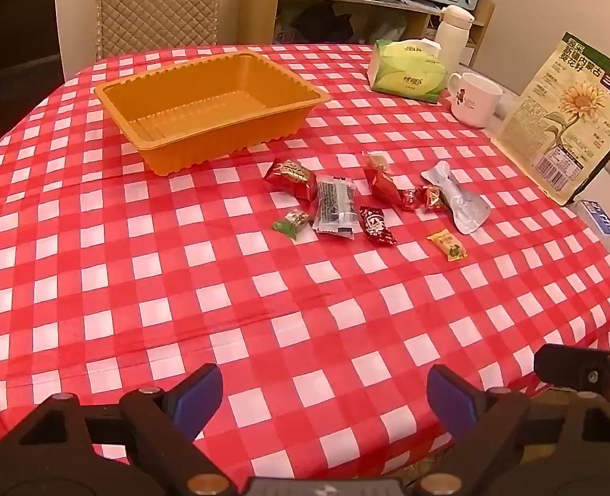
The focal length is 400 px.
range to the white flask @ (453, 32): 69.6 cm.
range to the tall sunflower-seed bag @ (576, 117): 51.4 cm.
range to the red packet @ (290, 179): 44.2 cm.
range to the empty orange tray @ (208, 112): 56.8 cm.
